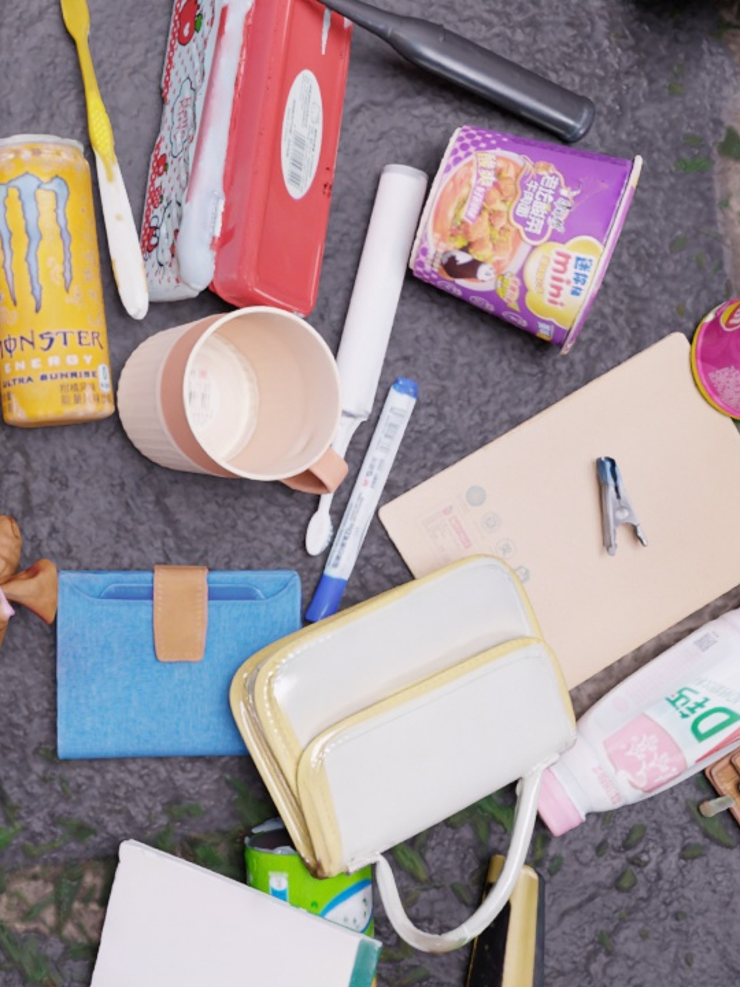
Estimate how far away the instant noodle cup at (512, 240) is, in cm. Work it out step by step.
Opposite edges: (639, 156), (564, 354)
Real span parallel to the image plane ≈ 11.3 cm
Apparent span = √((639 − 564)² + (354 − 156)²) = 212 px
Focal length ≈ 1260 px
Distance from the camera = focal length × real span ÷ apparent span = 1260 × 11.3 ÷ 212 = 67.2 cm
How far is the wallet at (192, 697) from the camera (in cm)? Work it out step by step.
Opposite edges: (54, 626), (301, 626)
Real span parallel to the image plane ≈ 13.4 cm
Apparent span = 301 − 54 = 247 px
Distance from the camera = focal length × real span ÷ apparent span = 1260 × 13.4 ÷ 247 = 68.4 cm
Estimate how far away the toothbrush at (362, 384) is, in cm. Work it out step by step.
Opposite edges: (406, 165), (313, 554)
Real span parallel to the image plane ≈ 22.3 cm
Apparent span = √((406 − 313)² + (554 − 165)²) = 400 px
Distance from the camera = focal length × real span ÷ apparent span = 1260 × 22.3 ÷ 400 = 70.2 cm
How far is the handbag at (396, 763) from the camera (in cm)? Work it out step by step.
Opposite edges: (326, 618), (476, 937)
Real span parallel to the image plane ≈ 18.1 cm
Apparent span = √((476 − 326)² + (937 − 618)²) = 353 px
Distance from the camera = focal length × real span ÷ apparent span = 1260 × 18.1 ÷ 353 = 64.6 cm
